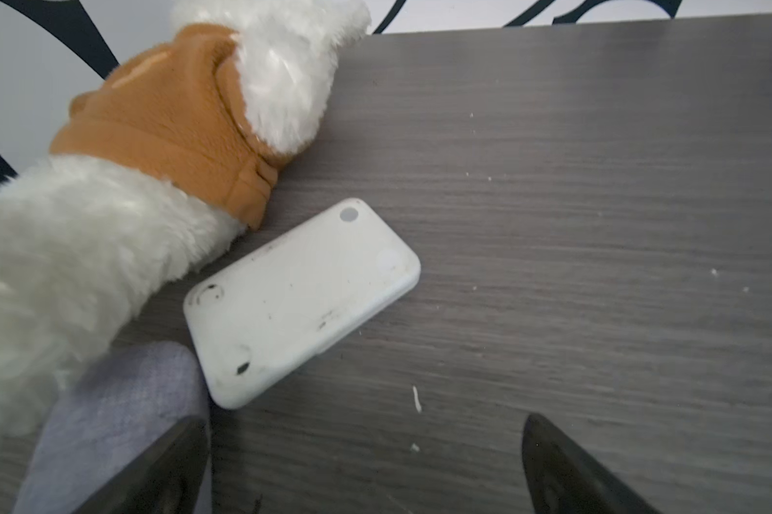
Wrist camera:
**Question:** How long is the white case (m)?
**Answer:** 0.107

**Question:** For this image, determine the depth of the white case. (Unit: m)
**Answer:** 0.154

